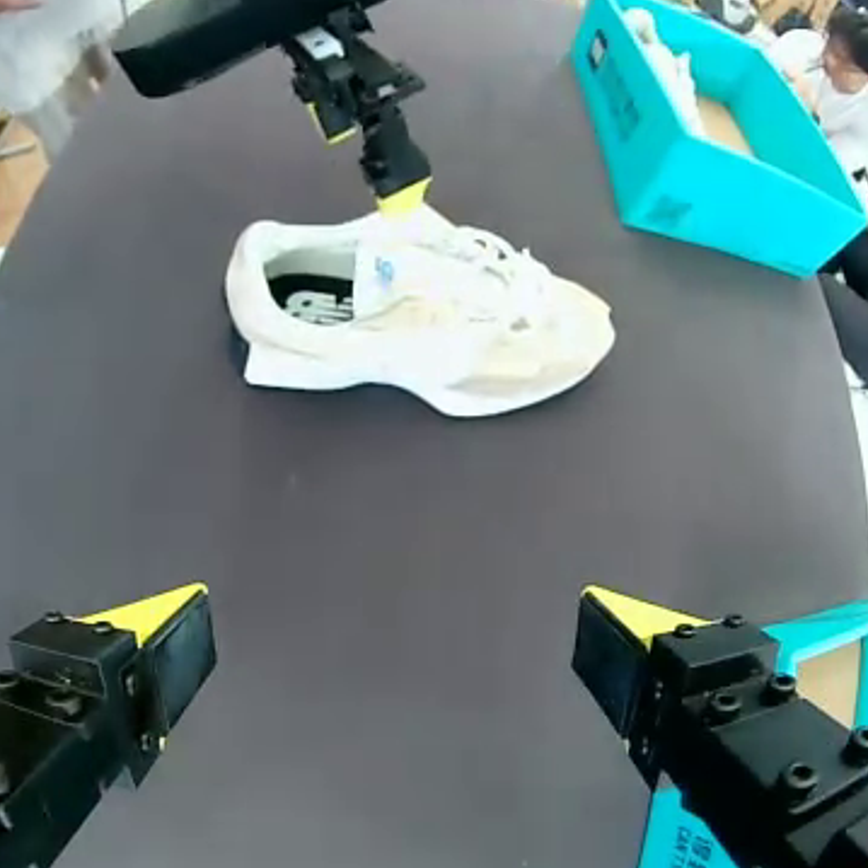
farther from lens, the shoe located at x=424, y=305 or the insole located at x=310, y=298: the insole
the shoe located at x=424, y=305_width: 12.3 cm
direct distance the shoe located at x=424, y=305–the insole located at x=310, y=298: 10.2 cm
